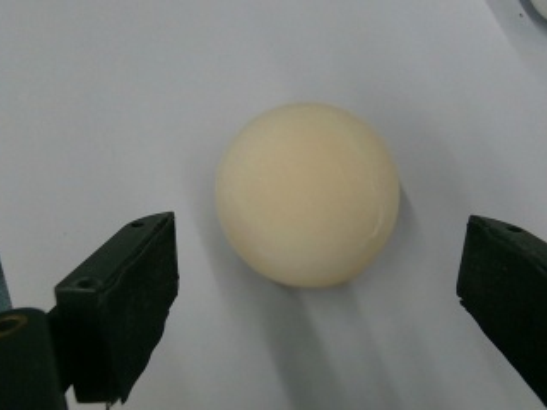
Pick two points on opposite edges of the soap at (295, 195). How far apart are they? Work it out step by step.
Real size ≈ 6.7 cm
Edge pixels: (216, 195), (399, 195)
Apparent size = 399 - 216 = 183 px
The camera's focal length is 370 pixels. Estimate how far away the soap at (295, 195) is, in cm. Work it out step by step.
Distance from the camera = focal length × real size / apparent size = 370 × 6.7 / 183 = 13.5 cm
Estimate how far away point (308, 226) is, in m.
0.128
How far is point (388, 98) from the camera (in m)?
0.169
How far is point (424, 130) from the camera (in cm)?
16.6
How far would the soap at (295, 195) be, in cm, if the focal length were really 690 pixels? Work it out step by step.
Distance from the camera = focal length × real size / apparent size = 690 × 6.7 / 183 = 25.3 cm
